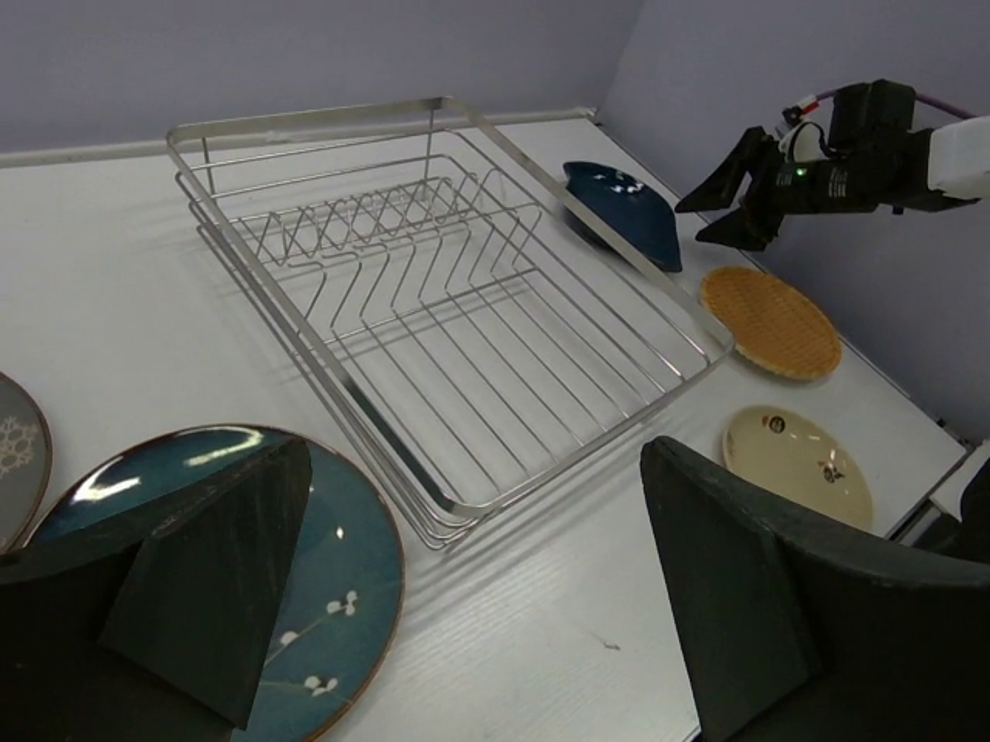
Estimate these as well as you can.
Distance from the fingertips to the blue plate at pixel (342, 603): 27 centimeters.
Measured sideways from the fingers, the position of the grey plate at pixel (25, 439) is 29 centimeters to the left.
The rack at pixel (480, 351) sits 42 centimeters from the gripper's fingertips.
For the fingertips to be even with the grey plate at pixel (25, 439), the arm must advance 13 centimeters.
